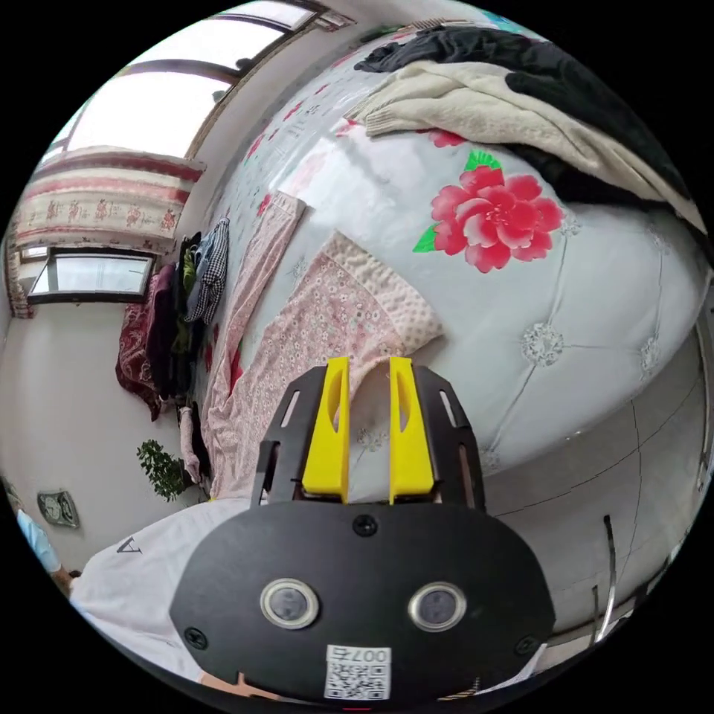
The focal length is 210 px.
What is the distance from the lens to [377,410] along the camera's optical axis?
21.1 cm

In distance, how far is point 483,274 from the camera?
14.8 cm

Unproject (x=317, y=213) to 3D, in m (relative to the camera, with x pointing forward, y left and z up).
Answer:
(0.284, 0.069, 0.246)

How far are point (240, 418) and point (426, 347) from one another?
0.46 metres

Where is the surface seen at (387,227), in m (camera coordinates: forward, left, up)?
(0.205, -0.032, 0.154)

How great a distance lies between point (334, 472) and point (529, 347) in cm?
15.5

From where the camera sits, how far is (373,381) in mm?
214

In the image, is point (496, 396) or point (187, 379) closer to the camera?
point (496, 396)

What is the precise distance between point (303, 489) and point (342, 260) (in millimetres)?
244

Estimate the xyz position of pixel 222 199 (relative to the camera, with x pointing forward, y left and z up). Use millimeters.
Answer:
(893, 863, 1033)

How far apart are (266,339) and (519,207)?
38.8 cm

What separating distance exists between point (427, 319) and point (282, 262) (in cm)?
29.9

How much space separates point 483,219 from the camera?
14.3 centimetres

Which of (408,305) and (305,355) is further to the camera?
(305,355)

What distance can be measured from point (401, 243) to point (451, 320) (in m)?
0.10

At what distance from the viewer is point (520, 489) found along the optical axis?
0.13 meters

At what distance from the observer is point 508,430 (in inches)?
5.32

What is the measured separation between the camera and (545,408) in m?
0.12

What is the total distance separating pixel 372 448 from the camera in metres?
0.21

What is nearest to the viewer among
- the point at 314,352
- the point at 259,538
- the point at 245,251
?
the point at 259,538

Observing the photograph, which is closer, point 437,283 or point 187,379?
point 437,283

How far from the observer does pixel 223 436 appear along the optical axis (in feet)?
1.71

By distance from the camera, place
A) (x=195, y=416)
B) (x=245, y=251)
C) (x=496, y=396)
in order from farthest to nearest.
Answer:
(x=195, y=416), (x=245, y=251), (x=496, y=396)
